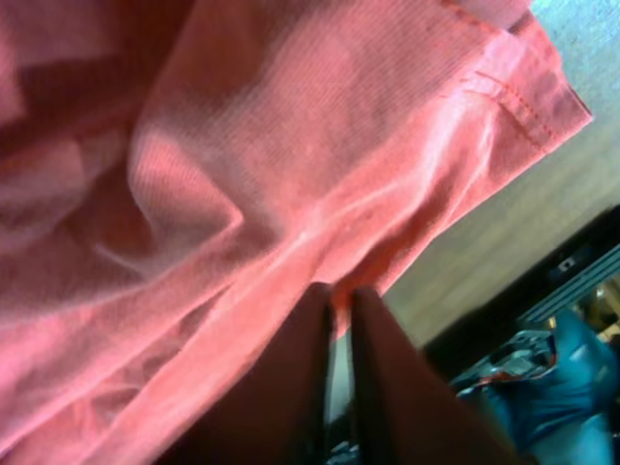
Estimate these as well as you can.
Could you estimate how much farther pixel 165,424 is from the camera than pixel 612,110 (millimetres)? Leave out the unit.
51
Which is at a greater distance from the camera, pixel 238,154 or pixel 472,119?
pixel 472,119
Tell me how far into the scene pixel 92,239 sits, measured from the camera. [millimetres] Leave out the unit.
117
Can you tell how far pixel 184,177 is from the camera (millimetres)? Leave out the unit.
103
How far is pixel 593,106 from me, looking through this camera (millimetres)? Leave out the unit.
166
